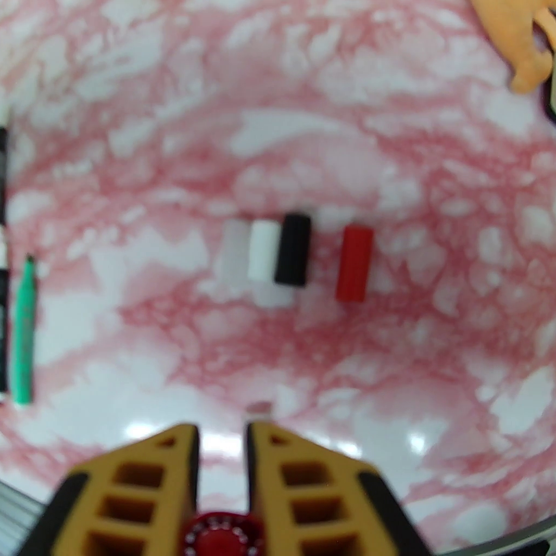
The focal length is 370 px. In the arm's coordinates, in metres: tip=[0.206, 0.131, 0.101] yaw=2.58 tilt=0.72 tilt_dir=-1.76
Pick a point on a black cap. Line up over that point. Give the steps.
Black cap: pixel (292, 248)
Where the gripper would land: (287, 384)
Gap right in the image ≈ 0.006 m
Gap up in the image ≈ 0.071 m
Image right, in the arm's axes = (cos(yaw), sin(yaw)) = (cos(2.58), sin(2.58)) = (-0.846, 0.533)
Image up, in the arm's axes = (-sin(yaw), cos(yaw)) = (-0.533, -0.846)
Move = gap right · image right + gap up · image up = 0.006 · (-0.846, 0.533) + 0.071 · (-0.533, -0.846) = (-0.043, -0.057) m
Goal = tip + move = (0.206, 0.131) + (-0.043, -0.057) = (0.163, 0.074) m
Length of the move = √((-0.043)² + (-0.057)²) = 0.071 m
Already lined up (within 0.02 m)? 0.071 ≥ 0.02, so no
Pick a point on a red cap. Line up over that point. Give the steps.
Red cap: pixel (354, 263)
Where the gripper would land: (287, 384)
Gap right in the image ≈ 0.037 m
Gap up in the image ≈ 0.061 m
Image right, in the arm's axes = (cos(yaw), sin(yaw)) = (cos(2.58), sin(2.58)) = (-0.846, 0.533)
Image up, in the arm's axes = (-sin(yaw), cos(yaw)) = (-0.533, -0.846)
Move = gap right · image right + gap up · image up = 0.037 · (-0.846, 0.533) + 0.061 · (-0.533, -0.846) = (-0.064, -0.032) m
Goal = tip + move = (0.206, 0.131) + (-0.064, -0.032) = (0.142, 0.099) m
Length of the move = √((-0.064)² + (-0.032)²) = 0.072 m
Already lined up (within 0.02 m)? 0.072 ≥ 0.02, so no
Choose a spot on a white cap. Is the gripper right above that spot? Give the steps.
White cap: pixel (263, 251)
Where the gripper would land: (287, 384)
Gap right in the image ≈ -0.009 m
Gap up in the image ≈ 0.071 m
Image right, in the arm's axes = (cos(yaw), sin(yaw)) = (cos(2.58), sin(2.58)) = (-0.846, 0.533)
Image up, in the arm's axes = (-sin(yaw), cos(yaw)) = (-0.533, -0.846)
Move = gap right · image right + gap up · image up = -0.009 · (-0.846, 0.533) + 0.071 · (-0.533, -0.846) = (-0.030, -0.065) m
Goal = tip + move = (0.206, 0.131) + (-0.030, -0.065) = (0.176, 0.066) m
Length of the move = √((-0.030)² + (-0.065)²) = 0.072 m
Lined up (within 0.02 m)? 0.072 ≥ 0.02, so no
